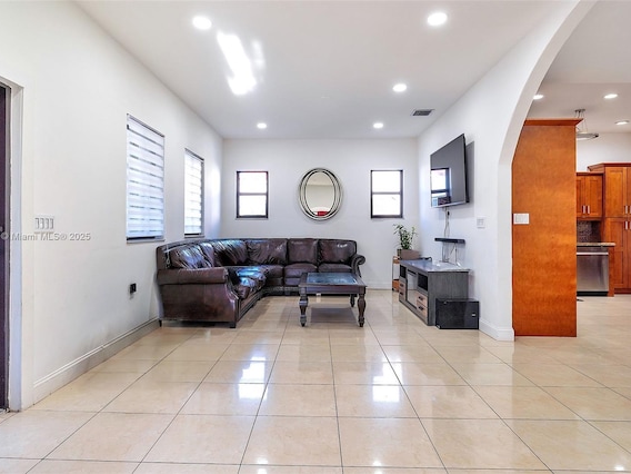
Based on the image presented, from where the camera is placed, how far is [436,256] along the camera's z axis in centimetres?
603

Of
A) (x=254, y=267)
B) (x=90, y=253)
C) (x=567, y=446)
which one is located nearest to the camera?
(x=567, y=446)

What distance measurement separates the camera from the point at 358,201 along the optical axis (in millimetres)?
7271

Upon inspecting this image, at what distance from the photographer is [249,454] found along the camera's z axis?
71.9 inches

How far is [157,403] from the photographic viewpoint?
235 centimetres

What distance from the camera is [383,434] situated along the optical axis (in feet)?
6.65

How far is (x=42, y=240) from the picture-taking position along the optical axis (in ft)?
7.97

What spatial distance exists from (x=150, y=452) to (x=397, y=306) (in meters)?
4.29

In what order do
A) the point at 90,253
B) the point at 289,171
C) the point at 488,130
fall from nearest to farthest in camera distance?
the point at 90,253
the point at 488,130
the point at 289,171

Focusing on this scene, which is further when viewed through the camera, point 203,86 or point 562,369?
point 203,86

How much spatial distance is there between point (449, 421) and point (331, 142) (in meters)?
5.90

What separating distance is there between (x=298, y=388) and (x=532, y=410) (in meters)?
1.49

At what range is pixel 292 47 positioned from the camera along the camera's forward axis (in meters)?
3.49

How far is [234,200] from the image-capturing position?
7.26 m

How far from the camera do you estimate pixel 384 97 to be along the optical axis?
4921 millimetres

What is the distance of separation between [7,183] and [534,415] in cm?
353

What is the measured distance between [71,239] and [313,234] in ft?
16.1

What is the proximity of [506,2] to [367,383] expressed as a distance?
307 centimetres

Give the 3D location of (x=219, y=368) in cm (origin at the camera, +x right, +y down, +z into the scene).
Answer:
(-79, 107, 297)

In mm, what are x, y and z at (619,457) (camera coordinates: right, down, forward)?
(1487, 1081, 1856)

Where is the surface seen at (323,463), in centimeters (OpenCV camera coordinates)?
(4, 108, 176)

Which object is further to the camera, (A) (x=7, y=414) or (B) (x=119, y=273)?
(B) (x=119, y=273)

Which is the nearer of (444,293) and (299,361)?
(299,361)
